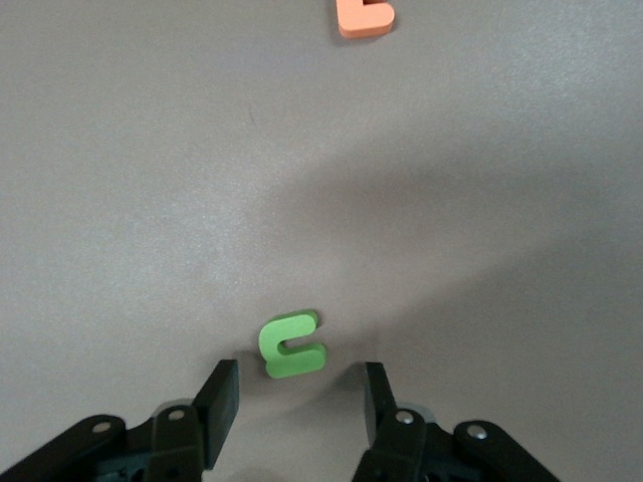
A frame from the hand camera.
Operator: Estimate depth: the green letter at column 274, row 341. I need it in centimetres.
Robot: 15.3 cm
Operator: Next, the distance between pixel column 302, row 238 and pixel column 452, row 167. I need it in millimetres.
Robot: 64 mm
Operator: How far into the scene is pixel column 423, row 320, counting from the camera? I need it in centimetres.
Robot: 15.5 cm
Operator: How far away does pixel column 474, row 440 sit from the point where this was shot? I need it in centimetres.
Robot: 10.3 cm
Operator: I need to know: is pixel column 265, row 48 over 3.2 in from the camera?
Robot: Yes
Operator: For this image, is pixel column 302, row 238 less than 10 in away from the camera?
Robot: Yes
